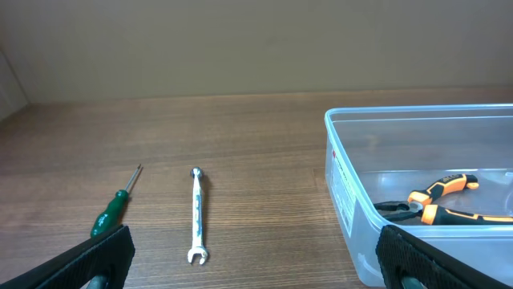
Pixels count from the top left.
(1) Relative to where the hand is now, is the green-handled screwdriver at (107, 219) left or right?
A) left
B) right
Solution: A
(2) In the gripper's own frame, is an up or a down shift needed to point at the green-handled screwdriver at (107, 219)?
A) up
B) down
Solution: B
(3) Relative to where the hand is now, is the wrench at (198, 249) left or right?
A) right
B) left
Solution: B
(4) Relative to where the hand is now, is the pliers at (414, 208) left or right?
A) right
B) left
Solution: A
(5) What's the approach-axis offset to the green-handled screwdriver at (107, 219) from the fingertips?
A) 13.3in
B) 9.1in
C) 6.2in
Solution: C
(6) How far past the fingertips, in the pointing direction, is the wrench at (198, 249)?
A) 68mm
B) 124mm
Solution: B
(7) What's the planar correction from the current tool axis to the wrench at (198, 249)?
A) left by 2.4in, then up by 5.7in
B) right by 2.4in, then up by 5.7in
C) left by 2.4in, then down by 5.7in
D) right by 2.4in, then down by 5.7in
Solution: C
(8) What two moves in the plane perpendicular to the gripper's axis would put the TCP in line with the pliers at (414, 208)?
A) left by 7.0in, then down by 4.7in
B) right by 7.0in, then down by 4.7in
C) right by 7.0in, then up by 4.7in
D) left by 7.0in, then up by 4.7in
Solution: B
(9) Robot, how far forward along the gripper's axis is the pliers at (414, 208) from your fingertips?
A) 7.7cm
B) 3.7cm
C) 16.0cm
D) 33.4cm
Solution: C
